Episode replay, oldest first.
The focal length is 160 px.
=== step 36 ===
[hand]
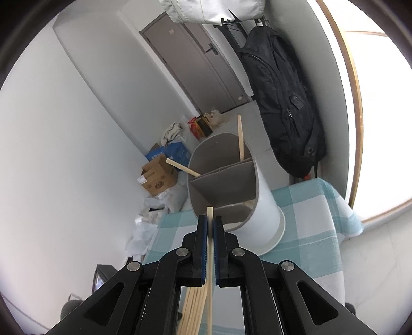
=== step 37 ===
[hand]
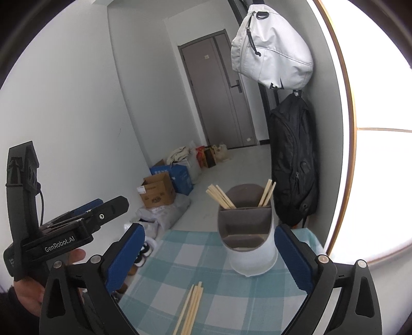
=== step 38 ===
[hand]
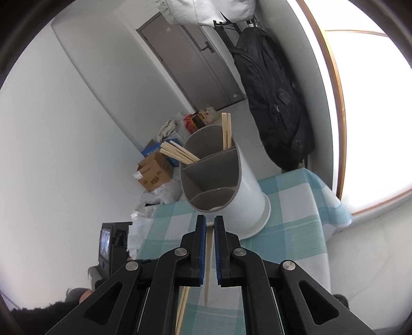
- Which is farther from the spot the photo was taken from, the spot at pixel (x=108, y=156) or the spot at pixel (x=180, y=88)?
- The spot at pixel (x=180, y=88).
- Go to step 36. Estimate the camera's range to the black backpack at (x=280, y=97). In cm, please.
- ~29.7 centimeters.
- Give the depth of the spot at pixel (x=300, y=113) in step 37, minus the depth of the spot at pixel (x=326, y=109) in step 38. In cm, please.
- 17.3 centimeters.
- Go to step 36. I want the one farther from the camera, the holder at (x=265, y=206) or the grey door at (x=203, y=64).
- The grey door.
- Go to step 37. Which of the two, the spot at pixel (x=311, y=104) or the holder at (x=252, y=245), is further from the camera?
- The spot at pixel (x=311, y=104).
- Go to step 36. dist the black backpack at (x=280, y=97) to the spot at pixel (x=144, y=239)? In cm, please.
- ~102.6 centimeters.
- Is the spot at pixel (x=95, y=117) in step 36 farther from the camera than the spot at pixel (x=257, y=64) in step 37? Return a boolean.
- True
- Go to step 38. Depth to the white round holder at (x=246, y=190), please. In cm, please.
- ~21.5 centimeters.
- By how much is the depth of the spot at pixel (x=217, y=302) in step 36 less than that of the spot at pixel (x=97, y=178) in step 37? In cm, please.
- 73.4 centimeters.
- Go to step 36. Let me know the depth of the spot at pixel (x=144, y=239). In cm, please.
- ~91.5 centimeters.
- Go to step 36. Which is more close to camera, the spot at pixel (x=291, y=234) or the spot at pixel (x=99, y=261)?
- The spot at pixel (x=291, y=234).
